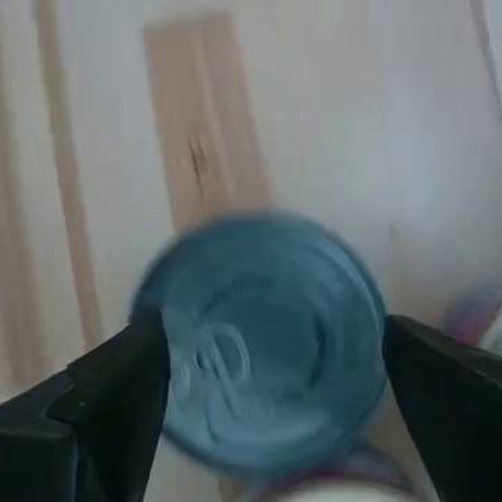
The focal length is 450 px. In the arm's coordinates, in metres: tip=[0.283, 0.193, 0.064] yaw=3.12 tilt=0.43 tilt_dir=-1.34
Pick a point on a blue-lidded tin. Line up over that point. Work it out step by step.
Blue-lidded tin: pixel (260, 332)
Where the gripper would land: (287, 320)
Gap right in the image ≈ -0.009 m
Gap up in the image ≈ -0.003 m
Image right, in the arm's axes = (cos(yaw), sin(yaw)) = (cos(3.12), sin(3.12)) = (-1.000, 0.022)
Image up, in the arm's axes = (-sin(yaw), cos(yaw)) = (-0.022, -1.000)
Move = gap right · image right + gap up · image up = -0.009 · (-1.000, 0.022) + (-0.003) · (-0.022, -1.000) = (0.009, 0.003) m
Target = tip + move = (0.283, 0.193) + (0.009, 0.003) = (0.292, 0.196) m
Length of the move = √(0.009² + 0.003²) = 0.009 m
Lined up before the move (within 0.02 m)? 0.009 < 0.02, so yes
